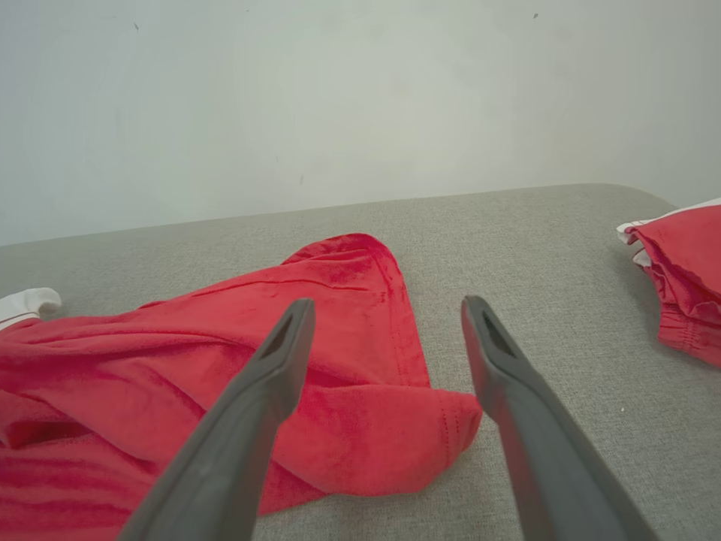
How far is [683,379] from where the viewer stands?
7.20 inches

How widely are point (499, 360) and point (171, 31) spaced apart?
66.8 cm

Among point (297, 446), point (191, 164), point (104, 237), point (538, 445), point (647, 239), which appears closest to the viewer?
point (538, 445)

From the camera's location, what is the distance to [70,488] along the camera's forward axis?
0.580 feet

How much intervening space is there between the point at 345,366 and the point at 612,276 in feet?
0.728

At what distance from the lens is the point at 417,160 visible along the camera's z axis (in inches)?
24.08

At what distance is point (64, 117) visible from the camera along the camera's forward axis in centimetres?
62.7

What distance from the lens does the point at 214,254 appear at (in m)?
0.384

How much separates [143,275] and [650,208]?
53.5cm

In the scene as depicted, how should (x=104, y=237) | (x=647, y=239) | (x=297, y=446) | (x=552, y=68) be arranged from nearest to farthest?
(x=297, y=446) < (x=647, y=239) < (x=104, y=237) < (x=552, y=68)

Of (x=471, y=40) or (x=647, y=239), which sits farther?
(x=471, y=40)

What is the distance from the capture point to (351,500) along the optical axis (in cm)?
16.7

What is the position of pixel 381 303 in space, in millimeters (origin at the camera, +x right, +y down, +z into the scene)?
(16, 24, 265)

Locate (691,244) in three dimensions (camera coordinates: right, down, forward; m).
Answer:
(0.218, -0.018, 0.216)

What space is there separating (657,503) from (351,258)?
238 mm

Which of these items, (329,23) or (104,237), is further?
(329,23)

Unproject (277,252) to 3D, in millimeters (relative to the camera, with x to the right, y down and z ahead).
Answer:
(-80, -18, 369)

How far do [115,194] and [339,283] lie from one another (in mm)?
592

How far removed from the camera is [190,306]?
250 mm

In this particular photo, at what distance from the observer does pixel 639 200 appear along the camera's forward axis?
1.319ft

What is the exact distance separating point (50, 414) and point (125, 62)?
57.7cm

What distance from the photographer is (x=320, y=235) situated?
39.1cm

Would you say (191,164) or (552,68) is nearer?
(552,68)
